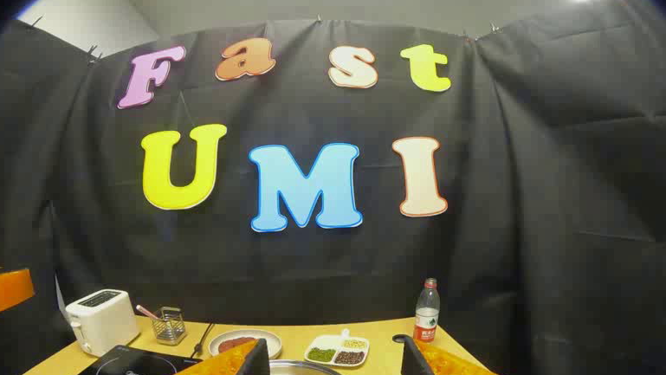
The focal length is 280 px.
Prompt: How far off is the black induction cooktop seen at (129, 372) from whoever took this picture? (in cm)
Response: Around 34.0 centimeters.

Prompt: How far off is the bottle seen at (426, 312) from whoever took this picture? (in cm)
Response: Around 58.4 centimeters.

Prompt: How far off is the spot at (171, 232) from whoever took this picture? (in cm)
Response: Around 79.9 centimeters.

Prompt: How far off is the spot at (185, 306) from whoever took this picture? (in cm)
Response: Around 78.0 centimeters.

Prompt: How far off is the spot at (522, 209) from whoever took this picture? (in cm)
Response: Around 79.3 centimeters.

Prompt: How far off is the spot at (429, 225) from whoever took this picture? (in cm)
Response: Around 87.1 centimeters.

